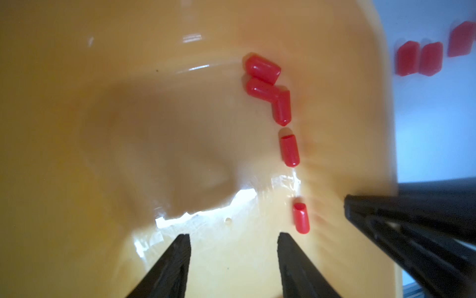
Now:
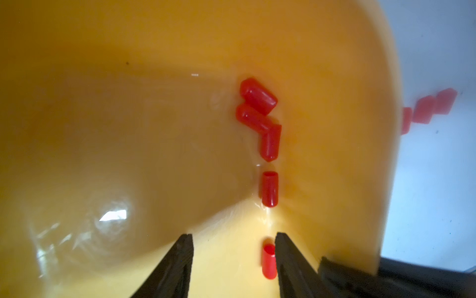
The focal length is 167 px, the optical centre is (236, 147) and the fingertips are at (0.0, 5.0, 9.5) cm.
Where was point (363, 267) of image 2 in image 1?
[383, 192]
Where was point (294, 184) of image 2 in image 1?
[311, 141]
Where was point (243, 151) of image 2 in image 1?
[259, 123]
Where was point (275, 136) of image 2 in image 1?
[285, 101]
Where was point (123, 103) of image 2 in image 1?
[160, 104]
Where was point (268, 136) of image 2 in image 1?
[278, 102]
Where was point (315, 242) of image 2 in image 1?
[339, 187]
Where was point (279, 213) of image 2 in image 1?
[304, 171]
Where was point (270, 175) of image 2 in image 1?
[287, 138]
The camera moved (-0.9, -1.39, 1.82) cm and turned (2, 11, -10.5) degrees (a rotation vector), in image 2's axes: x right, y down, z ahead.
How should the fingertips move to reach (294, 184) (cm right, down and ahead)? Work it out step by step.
Match in image 1: (311, 141)
Lens distortion: small, but non-square pixels can throw off triangulation
Depth by eye ~ 11.1 cm
Right of the camera ~ 3.9 cm
Down from the camera ~ 2.3 cm
From the fingertips = (right, down, depth) - fingertips = (3.9, 2.3, 11.1) - (0.0, 5.0, 9.5) = (3.9, -2.7, 1.6) cm
Between the fingers? no
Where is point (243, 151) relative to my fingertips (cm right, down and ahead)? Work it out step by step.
Match in image 1: (259, 123)
Lens distortion: small, but non-square pixels can throw off triangulation
Depth by eye ~ 11.1 cm
Right of the camera = (x - centre x) * depth / focal length = (243 - 236) * 11.1 / 167 = 0.5 cm
Down from the camera = (y - centre y) * depth / focal length = (151 - 147) * 11.1 / 167 = 0.3 cm
From the fingertips = (right, down, depth) - fingertips = (0.5, 0.3, 11.1) - (0.0, 5.0, 9.5) = (0.5, -4.7, 1.6) cm
Between the fingers? no
